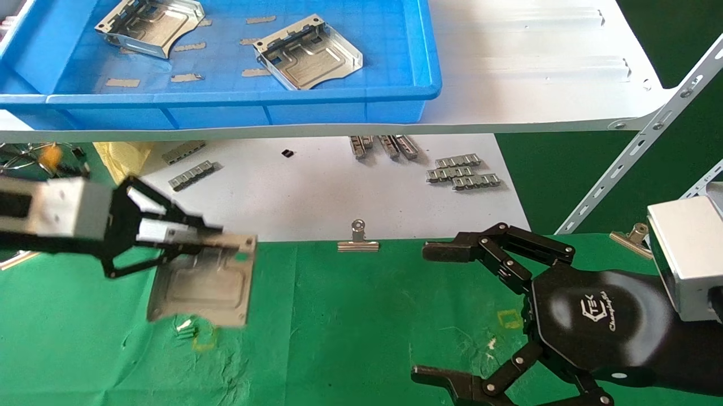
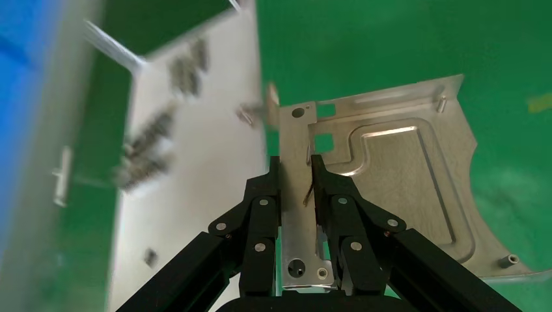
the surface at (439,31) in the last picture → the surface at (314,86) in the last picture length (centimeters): 16.9
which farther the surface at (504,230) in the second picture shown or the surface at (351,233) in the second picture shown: surface at (504,230) in the second picture shown
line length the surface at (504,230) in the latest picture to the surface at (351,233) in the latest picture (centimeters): 25.2
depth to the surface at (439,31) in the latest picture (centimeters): 35.2
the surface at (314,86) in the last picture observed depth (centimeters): 40.5
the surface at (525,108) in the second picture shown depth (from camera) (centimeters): 28.8
